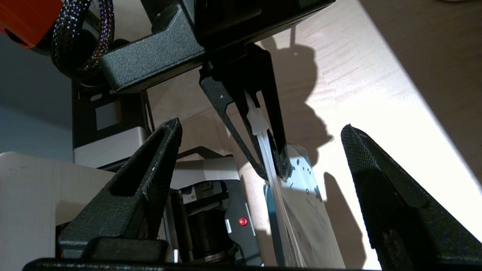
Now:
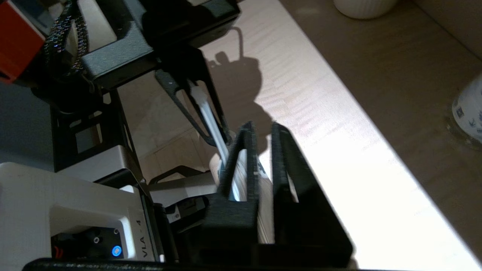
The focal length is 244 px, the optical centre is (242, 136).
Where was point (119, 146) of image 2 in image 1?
[138, 128]
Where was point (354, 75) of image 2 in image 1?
[431, 75]
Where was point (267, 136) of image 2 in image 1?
[310, 142]
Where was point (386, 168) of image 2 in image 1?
[467, 205]
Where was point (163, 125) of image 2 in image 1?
[186, 101]
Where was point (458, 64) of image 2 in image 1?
out of view
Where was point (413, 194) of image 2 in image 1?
out of view
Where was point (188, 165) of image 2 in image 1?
[208, 146]
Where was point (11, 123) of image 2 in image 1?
[38, 88]
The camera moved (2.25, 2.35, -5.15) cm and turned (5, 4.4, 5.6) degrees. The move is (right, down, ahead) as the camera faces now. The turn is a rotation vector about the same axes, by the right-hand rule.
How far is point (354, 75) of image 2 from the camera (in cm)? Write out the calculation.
In image 1: (431, 75)
Lens distortion: small
Without the rotation = (431, 75) rotated by (-5, -4.4, -5.6) degrees = (394, 84)
Parallax in x = 394 - 354 = 40 px
Pixels from centre = 394 - 242 = 152 px
Depth = (focal length · move right - pixels from centre · move ahead) / parallax = (244 · 2.25 - 152 · (-5.15)) / 40 = (549 - (-782.8)) / 40 = 1331.8 / 40 = 33.3 cm
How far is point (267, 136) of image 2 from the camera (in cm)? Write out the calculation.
In image 1: (310, 142)
Lens distortion: small
Without the rotation = (310, 142) rotated by (-5, -4.4, -5.6) degrees = (292, 157)
Parallax in x = 292 - 267 = 25 px
Pixels from centre = 292 - 242 = 50 px
Depth = (focal length · move right - pixels from centre · move ahead) / parallax = (244 · 2.25 - 50 · (-5.15)) / 25 = (549 - (-257.5)) / 25 = 806.5 / 25 = 32.3 cm
